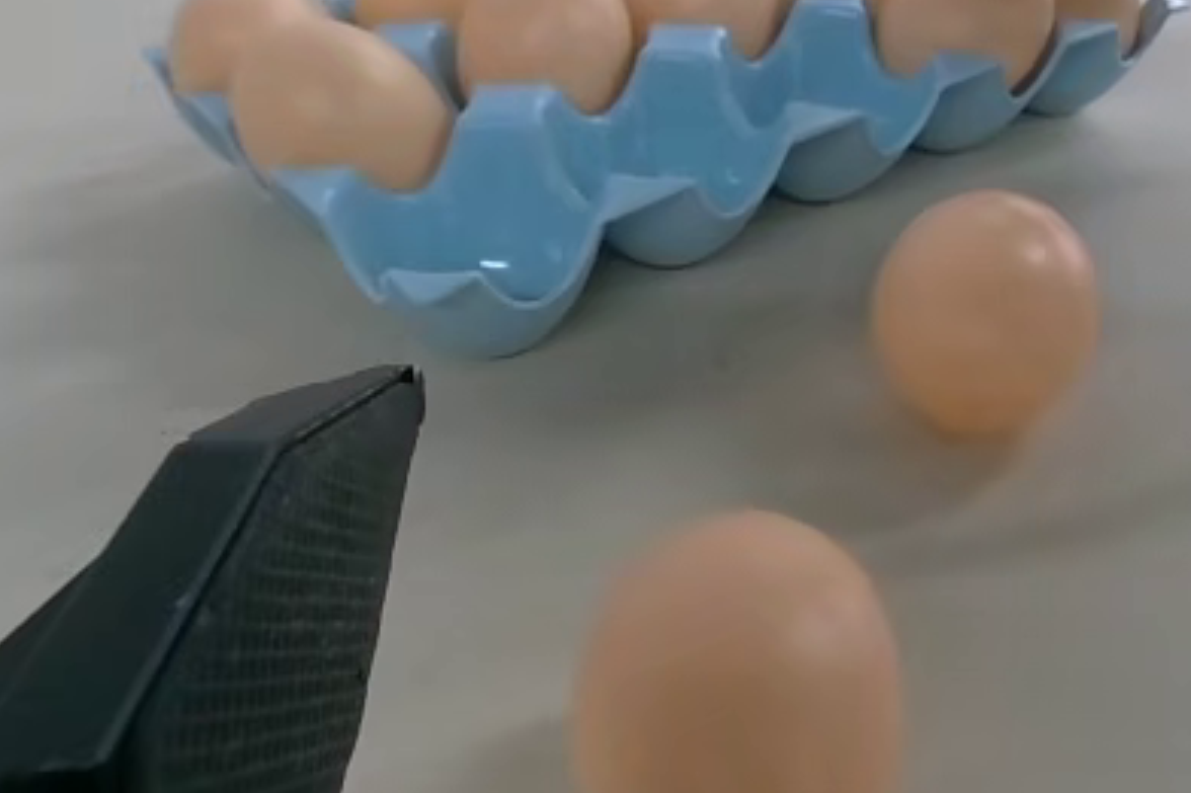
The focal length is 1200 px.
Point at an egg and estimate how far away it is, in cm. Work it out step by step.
Position in the image: (739, 712)
Endpoints: (572, 717), (903, 717)
Size in the image = 903 - 572 = 331 px
True size ≈ 3.8 cm
Depth = focal length × true size / size in the image = 1200 × 3.8 / 331 = 13.8 cm
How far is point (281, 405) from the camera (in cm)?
8.6
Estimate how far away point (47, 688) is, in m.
0.06
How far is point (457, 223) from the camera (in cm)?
23.0
